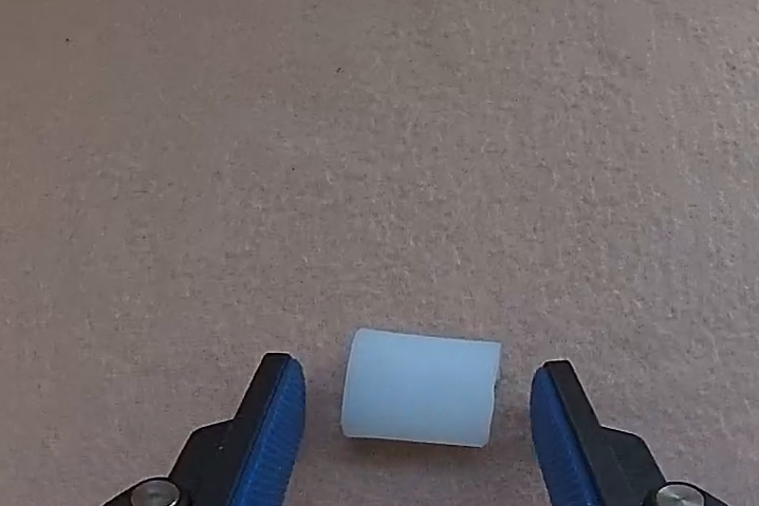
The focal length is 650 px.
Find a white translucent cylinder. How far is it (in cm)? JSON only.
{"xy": [420, 401], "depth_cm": 11.7}
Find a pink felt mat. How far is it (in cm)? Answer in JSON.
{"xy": [414, 74], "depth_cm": 16.2}
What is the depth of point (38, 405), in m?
0.12
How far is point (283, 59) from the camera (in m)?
0.16
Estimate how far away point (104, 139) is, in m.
0.15
